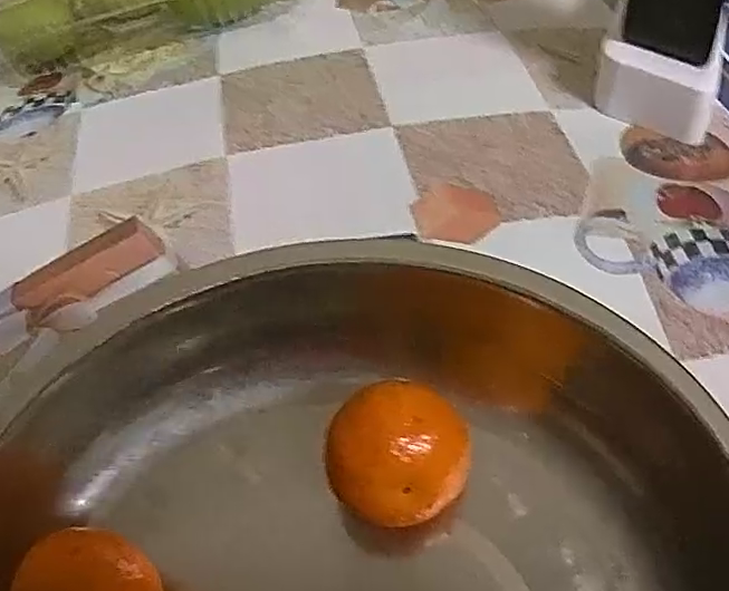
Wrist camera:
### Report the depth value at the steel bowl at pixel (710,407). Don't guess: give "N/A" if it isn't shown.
Roughly 15.5 cm.

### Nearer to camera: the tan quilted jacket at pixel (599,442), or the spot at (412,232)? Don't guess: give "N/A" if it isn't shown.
N/A

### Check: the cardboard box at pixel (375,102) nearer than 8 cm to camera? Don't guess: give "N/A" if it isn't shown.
N/A

